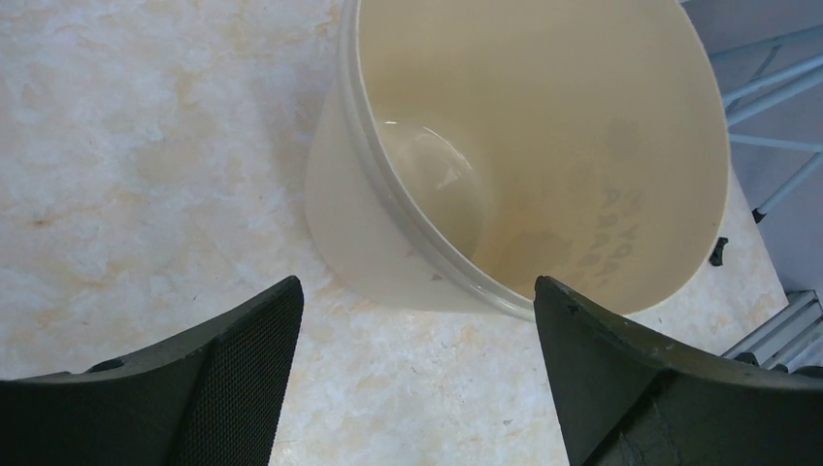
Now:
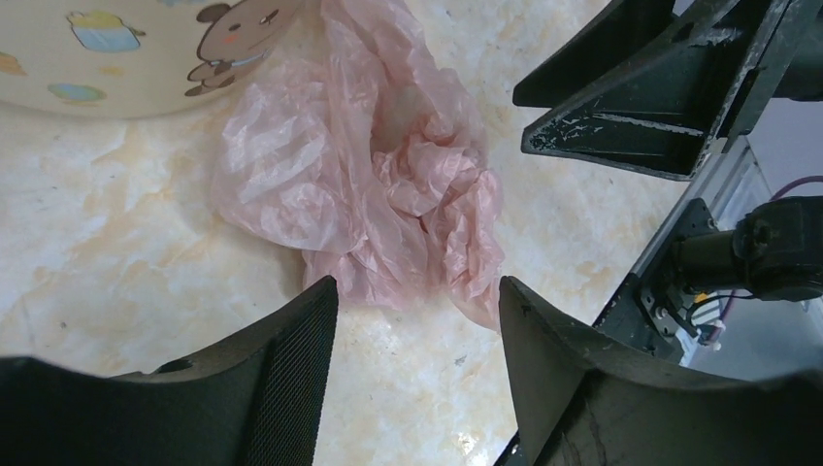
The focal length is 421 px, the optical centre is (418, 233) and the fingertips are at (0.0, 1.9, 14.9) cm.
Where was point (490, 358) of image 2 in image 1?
[530, 428]
